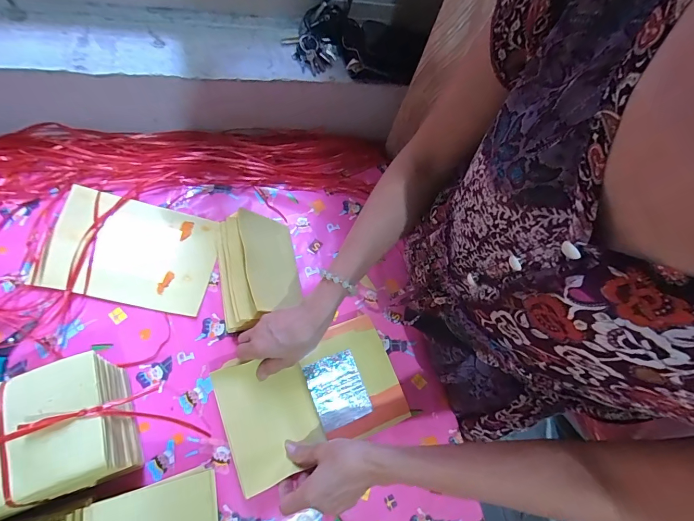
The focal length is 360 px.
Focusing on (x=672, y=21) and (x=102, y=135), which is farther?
(x=102, y=135)

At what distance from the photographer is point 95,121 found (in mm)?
594

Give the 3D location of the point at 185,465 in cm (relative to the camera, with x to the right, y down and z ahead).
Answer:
(-21.0, 26.5, 46.8)

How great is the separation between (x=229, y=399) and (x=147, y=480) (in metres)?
0.136

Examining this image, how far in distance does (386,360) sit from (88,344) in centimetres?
43.0

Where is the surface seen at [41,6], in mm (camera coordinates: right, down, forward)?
(-448, -372, 529)

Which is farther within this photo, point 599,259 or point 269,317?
point 269,317

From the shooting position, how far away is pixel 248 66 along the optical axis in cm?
57.7

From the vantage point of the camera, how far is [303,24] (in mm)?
583

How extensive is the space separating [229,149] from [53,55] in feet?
0.860

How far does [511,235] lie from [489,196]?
0.034 m

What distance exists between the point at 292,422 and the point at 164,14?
644 millimetres

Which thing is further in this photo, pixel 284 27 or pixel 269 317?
pixel 284 27

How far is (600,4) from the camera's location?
0.194 meters

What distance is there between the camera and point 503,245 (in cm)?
28.0

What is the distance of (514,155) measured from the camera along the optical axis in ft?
0.804

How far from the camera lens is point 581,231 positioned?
0.219 m

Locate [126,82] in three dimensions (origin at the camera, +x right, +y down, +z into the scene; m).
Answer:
(-0.332, -0.268, 0.545)

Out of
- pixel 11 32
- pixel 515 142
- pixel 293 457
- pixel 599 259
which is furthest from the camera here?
pixel 11 32

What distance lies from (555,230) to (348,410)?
0.377 meters

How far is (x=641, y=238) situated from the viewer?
18.5cm

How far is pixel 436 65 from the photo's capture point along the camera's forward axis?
53.9 centimetres

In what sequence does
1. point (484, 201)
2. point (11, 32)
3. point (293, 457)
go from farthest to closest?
1. point (11, 32)
2. point (293, 457)
3. point (484, 201)
